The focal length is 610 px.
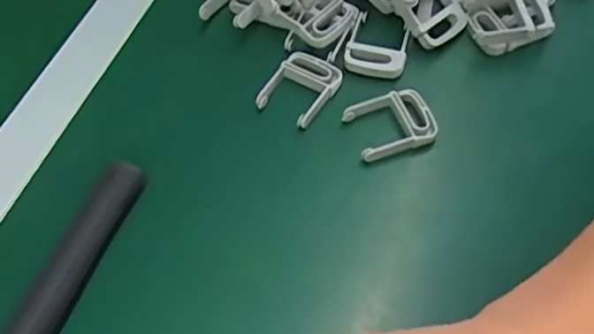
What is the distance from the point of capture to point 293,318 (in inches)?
12.25

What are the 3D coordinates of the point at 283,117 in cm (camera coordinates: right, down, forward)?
(-0.9, -3.1, 38.1)

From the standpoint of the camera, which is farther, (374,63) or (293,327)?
(374,63)

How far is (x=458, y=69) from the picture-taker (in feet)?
1.306

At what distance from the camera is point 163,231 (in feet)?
1.077

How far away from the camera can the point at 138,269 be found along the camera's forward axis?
0.322 metres

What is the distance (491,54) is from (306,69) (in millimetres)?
123

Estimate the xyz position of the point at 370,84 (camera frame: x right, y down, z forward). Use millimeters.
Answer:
(48, -53, 392)

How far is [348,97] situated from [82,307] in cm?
20.0

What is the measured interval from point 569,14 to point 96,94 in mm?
333

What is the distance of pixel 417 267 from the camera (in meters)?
0.329

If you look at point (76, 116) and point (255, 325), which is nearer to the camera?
point (255, 325)

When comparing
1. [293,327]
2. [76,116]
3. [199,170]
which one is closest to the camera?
[293,327]

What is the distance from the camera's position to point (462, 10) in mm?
408

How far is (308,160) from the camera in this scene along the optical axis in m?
0.359

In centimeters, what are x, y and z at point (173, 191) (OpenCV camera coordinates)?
(-7.0, 1.4, 34.6)

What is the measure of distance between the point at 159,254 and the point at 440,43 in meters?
0.223

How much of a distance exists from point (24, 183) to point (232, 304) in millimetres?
151

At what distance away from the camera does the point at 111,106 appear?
1.308 feet

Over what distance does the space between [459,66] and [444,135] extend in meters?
0.059

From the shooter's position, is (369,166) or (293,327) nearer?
(293,327)

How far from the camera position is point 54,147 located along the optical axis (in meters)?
0.378

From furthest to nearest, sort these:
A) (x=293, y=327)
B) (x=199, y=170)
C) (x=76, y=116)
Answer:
(x=76, y=116) > (x=199, y=170) > (x=293, y=327)
